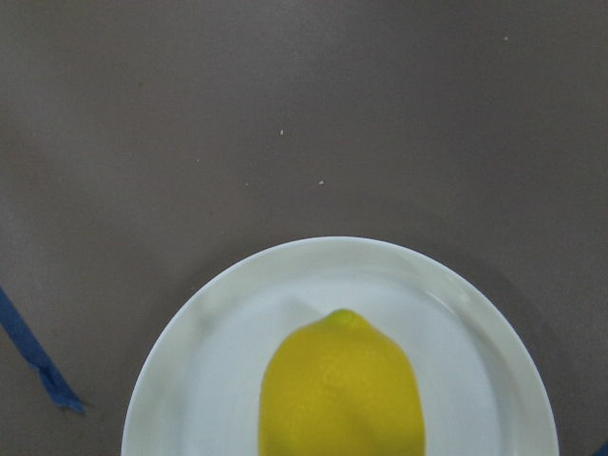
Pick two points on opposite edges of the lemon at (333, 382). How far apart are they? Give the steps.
Real size ≈ 5.9 cm
Endpoints: (262, 382), (415, 382)
Apparent size = 415 - 262 = 153 px
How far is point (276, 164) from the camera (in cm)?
22.3
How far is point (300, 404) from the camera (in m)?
0.155
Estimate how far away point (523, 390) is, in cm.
19.7
